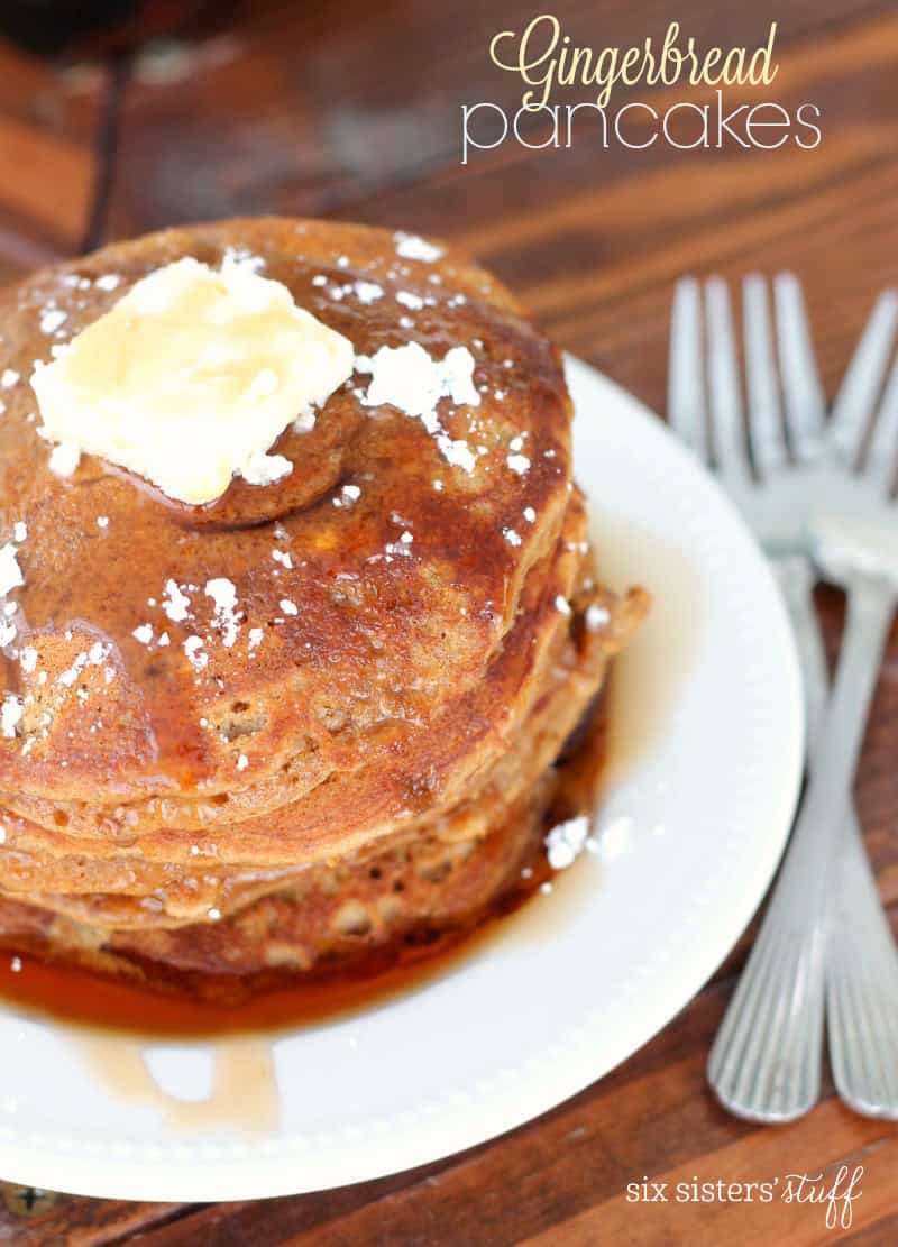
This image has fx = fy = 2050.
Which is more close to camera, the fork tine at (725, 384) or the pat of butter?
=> The pat of butter
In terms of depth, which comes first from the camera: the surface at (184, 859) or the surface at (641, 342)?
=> The surface at (184, 859)
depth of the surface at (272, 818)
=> 270mm
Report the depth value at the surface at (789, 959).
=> 298mm
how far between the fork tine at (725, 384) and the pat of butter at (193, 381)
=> 139mm
